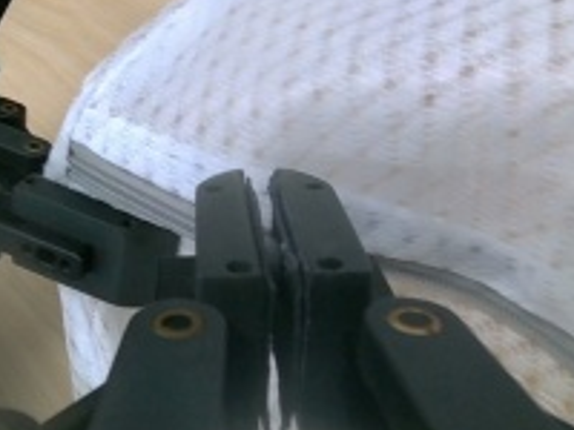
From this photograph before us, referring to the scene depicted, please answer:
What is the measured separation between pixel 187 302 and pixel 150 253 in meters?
0.051

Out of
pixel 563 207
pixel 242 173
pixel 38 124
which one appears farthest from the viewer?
pixel 38 124

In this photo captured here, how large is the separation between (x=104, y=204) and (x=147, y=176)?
0.047ft

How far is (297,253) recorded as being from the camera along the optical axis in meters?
0.079

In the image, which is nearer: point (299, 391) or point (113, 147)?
point (299, 391)

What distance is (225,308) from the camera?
0.248ft

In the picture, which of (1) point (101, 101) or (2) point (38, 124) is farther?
(2) point (38, 124)

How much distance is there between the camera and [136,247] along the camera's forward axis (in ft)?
0.394

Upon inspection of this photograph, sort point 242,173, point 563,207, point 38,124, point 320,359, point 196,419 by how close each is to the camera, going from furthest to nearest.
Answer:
1. point 38,124
2. point 563,207
3. point 242,173
4. point 320,359
5. point 196,419

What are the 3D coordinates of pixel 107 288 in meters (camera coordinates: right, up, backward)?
(-0.036, -0.015, -0.122)

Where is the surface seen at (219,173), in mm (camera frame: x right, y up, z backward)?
(-11, 7, -100)

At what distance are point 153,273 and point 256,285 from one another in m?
0.049

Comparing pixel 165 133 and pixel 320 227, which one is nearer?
pixel 320 227

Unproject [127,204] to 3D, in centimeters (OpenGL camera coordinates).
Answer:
(-3.2, 0.2, -12.3)

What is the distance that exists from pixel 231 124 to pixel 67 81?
200 mm

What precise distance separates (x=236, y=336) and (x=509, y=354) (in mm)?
52

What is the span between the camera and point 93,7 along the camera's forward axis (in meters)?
0.296

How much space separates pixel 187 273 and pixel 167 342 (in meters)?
0.021

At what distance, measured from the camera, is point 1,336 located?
10.14 inches

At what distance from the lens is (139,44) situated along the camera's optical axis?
5.55 inches

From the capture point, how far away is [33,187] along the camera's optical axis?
0.402 feet

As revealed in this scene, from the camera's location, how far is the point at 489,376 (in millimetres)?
63

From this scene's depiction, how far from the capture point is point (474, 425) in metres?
0.056
